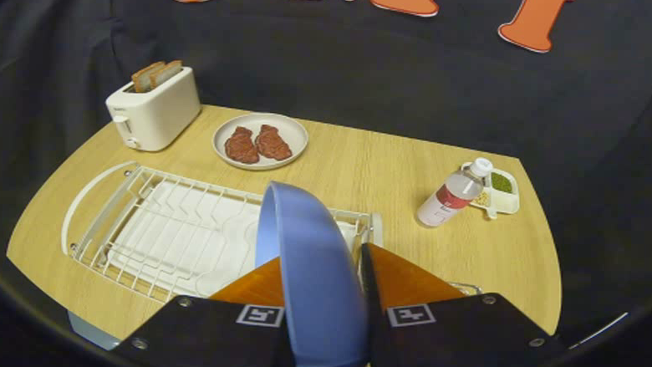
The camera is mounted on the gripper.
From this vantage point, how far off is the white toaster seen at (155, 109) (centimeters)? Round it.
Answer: 44 cm.
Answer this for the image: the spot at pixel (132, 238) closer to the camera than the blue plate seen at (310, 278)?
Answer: No.
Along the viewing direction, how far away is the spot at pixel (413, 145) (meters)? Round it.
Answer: 0.61 m.
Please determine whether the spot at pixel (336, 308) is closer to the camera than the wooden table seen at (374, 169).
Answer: Yes.
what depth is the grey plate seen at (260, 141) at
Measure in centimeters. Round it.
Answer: 54 cm.
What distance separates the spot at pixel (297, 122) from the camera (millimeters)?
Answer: 587 mm.
